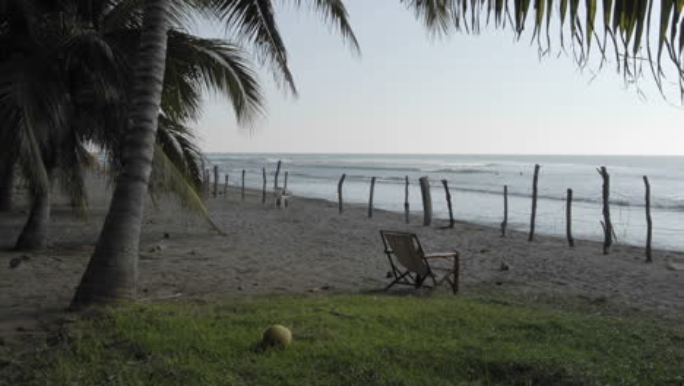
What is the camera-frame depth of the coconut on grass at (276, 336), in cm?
373.8
